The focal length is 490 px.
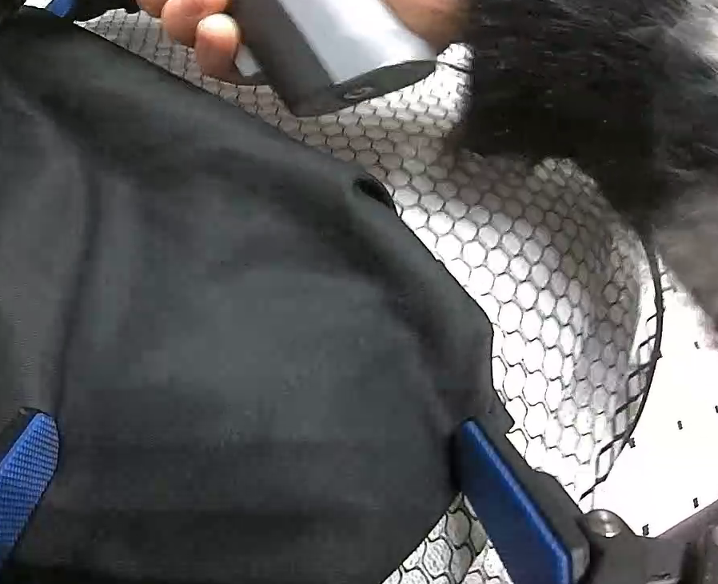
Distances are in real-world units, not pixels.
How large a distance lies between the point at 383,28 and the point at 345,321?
0.08m

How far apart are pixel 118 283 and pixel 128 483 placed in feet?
0.19

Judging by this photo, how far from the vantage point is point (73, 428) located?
104 mm

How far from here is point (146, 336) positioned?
0.400ft

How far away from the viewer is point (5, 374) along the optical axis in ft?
0.34

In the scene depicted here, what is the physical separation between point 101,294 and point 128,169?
48 mm

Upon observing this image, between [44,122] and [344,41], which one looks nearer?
[344,41]

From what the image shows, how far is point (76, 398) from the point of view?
0.353 ft

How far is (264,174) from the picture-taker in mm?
145

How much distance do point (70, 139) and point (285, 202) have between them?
0.276ft

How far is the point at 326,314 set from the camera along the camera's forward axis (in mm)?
136

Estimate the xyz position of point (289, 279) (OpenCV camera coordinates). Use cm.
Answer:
(-2.0, -0.4, 13.9)

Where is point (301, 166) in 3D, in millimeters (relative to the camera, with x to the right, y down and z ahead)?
(-17, -38, 145)

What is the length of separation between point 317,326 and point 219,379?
0.03 meters

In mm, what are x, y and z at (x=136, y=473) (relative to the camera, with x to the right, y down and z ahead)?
(-52, 44, 103)

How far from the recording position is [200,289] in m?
0.13

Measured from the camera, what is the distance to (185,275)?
133mm

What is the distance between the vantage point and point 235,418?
0.12 meters
